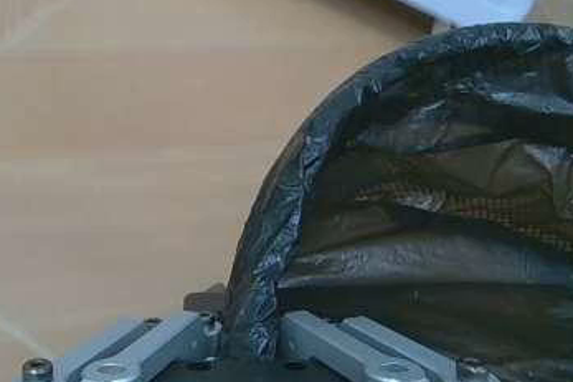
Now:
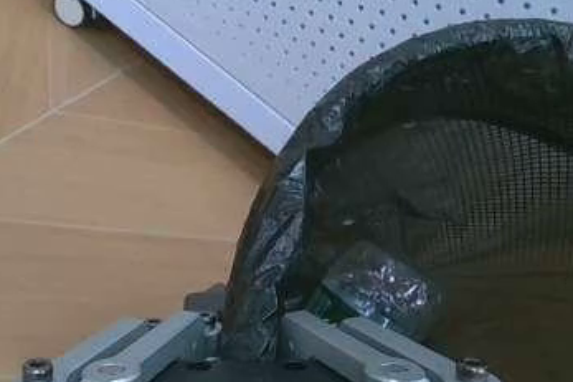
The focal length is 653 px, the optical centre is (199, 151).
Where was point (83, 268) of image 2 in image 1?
[165, 75]
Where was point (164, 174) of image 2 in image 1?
out of view
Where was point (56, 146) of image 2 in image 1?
out of view
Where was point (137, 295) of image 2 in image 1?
[217, 89]
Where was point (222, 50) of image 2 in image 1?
out of view
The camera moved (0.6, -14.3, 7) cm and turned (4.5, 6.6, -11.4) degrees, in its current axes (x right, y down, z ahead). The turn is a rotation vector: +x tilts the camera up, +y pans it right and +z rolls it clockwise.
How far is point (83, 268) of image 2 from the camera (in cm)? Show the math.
In image 1: (165, 75)
Lens distortion: small
Corrected for the turn = (165, 75) rotated by (-4.5, -6.6, 11.4) degrees = (100, 113)
Parallax in y = 113 − 268 = -155 px
Pixels from centre = 113 − 151 = -38 px
Depth = (focal length × move down − pixels from centre × move ahead) ÷ parallax = (653 × (-14.3) − (-38) × 7) ÷ (-155) = (-9337.9 − (-266)) ÷ (-155) = -9071.9 ÷ (-155) = 58.5 cm
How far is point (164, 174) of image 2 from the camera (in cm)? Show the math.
In image 1: out of view, so can't triangulate
Estimated depth ≈ 70.0 cm
